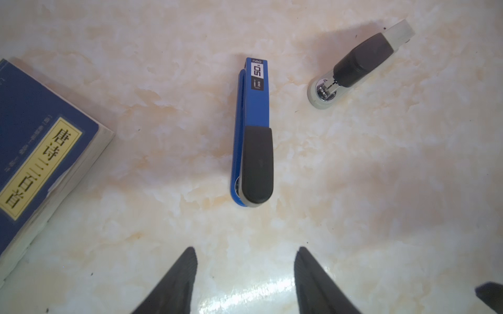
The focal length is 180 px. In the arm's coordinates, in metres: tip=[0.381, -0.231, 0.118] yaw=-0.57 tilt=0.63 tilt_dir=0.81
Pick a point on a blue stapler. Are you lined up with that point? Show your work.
Blue stapler: pixel (254, 136)
Spot straight below the gripper: (230, 219)
Offset right in the image ≈ 0.017 m
Offset up in the image ≈ 0.076 m
Image right, in the arm's axes = (cos(yaw), sin(yaw)) = (cos(-0.57), sin(-0.57)) = (0.842, -0.540)
Image up, in the arm's axes = (-sin(yaw), cos(yaw)) = (0.540, 0.842)
Move = offset right · image right + offset up · image up = 0.017 · (0.842, -0.540) + 0.076 · (0.540, 0.842) = (0.055, 0.055) m
Goal = tip + move = (0.381, -0.231) + (0.055, 0.055) = (0.436, -0.176) m
Distance to move = √(0.055² + 0.055²) = 0.078 m
Lined up (within 0.02 m)? 0.078 ≥ 0.02, so no
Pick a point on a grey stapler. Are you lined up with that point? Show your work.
Grey stapler: pixel (359, 63)
Spot straight below the gripper: (230, 219)
Offset right in the image ≈ 0.115 m
Offset up in the image ≈ 0.141 m
Image right, in the arm's axes = (cos(yaw), sin(yaw)) = (cos(-0.57), sin(-0.57)) = (0.842, -0.540)
Image up, in the arm's axes = (-sin(yaw), cos(yaw)) = (0.540, 0.842)
Move = offset right · image right + offset up · image up = 0.115 · (0.842, -0.540) + 0.141 · (0.540, 0.842) = (0.173, 0.057) m
Goal = tip + move = (0.381, -0.231) + (0.173, 0.057) = (0.554, -0.174) m
Distance to move = √(0.173² + 0.057²) = 0.182 m
Lined up (within 0.02 m)? 0.182 ≥ 0.02, so no
